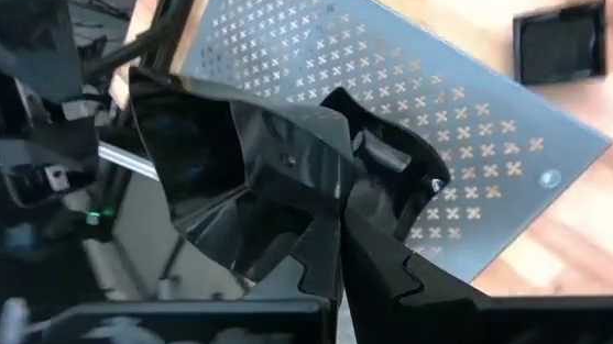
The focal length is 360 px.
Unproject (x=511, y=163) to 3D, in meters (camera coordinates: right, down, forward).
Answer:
(0.107, -0.005, 0.184)

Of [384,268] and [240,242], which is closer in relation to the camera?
[384,268]

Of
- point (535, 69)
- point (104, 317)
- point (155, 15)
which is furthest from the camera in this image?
point (155, 15)

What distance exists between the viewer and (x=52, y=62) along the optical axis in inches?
7.86

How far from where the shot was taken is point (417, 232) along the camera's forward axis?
0.711 feet

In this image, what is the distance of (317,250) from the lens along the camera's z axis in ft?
0.25

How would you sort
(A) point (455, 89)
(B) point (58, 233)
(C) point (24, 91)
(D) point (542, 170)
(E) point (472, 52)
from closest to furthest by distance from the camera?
(D) point (542, 170)
(A) point (455, 89)
(C) point (24, 91)
(E) point (472, 52)
(B) point (58, 233)

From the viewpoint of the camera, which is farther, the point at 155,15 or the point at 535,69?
the point at 155,15

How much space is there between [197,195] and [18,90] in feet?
0.54

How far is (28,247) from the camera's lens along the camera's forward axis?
0.69m

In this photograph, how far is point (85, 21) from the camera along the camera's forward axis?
148.7cm

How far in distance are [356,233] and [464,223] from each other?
0.452 feet

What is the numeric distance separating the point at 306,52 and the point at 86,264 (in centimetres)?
316.7

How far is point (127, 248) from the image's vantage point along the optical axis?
260.3 centimetres

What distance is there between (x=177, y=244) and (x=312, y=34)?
2.14 m

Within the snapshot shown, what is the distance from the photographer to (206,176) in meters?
0.16

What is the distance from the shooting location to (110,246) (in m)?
2.79

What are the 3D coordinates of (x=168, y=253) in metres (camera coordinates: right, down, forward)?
(-0.855, 0.506, 2.247)

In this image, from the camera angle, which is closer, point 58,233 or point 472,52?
point 472,52

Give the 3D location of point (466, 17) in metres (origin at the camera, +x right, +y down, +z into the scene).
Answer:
(0.154, -0.149, 0.336)

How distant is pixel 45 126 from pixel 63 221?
0.59 m

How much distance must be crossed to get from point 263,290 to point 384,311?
0.074 ft

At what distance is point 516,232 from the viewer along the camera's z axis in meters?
0.18
